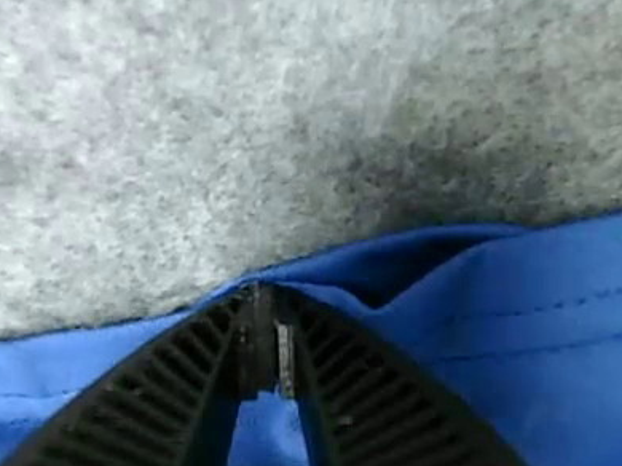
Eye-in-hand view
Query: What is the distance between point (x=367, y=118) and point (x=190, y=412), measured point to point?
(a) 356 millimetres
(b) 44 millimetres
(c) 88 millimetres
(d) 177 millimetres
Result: c
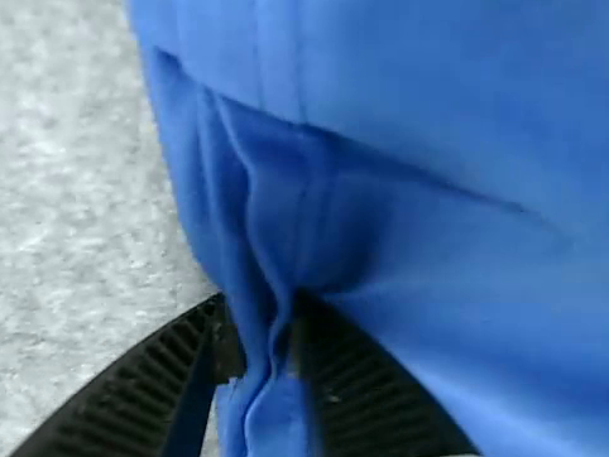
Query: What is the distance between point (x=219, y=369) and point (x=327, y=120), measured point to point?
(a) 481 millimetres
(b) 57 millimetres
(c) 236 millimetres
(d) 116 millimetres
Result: b
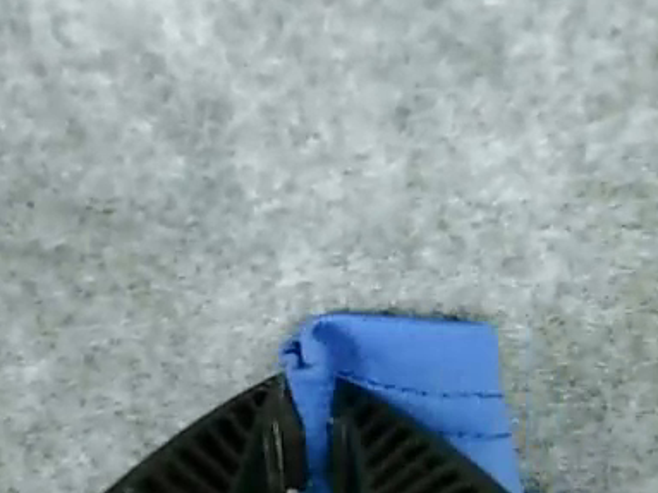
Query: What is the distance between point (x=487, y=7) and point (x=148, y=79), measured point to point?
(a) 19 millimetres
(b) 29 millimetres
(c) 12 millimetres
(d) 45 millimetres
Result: d
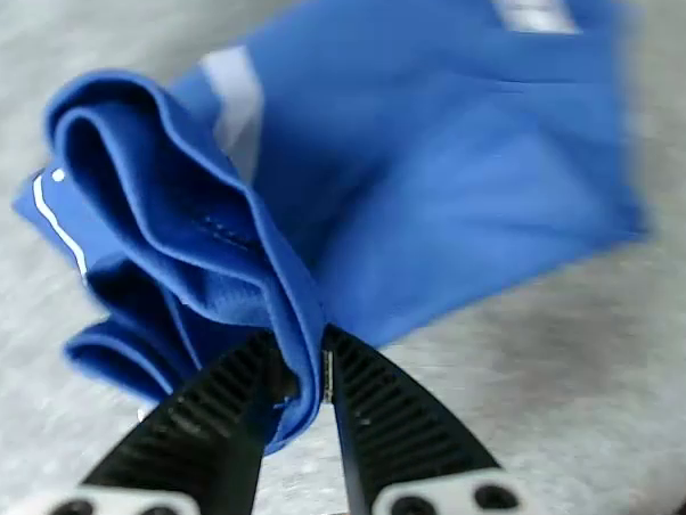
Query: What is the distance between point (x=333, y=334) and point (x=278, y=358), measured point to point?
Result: 16 millimetres
